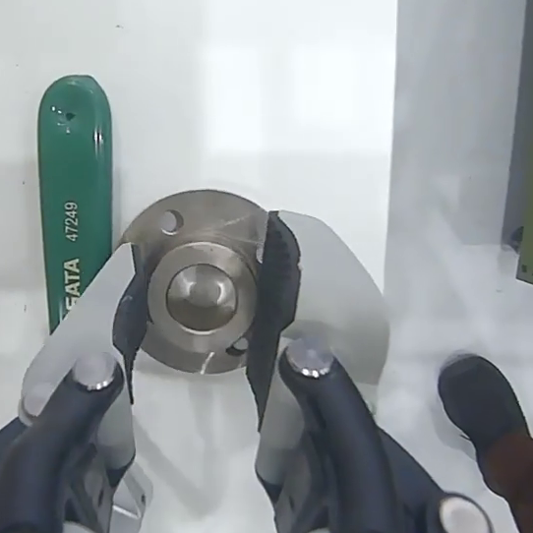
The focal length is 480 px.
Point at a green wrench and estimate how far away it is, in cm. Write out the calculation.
Position in the image: (74, 116)
Endpoints: (41, 204), (111, 202)
Apparent size = sqrt((111 - 41)^2 + (204 - 202)^2) = 70 px
True size: about 2.1 cm
Distance from the camera = focal length * true size / apparent size = 480 * 2.1 / 70 = 14.4 cm
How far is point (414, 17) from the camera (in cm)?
70.7
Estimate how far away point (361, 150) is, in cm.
14.2
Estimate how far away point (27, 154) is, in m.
0.147
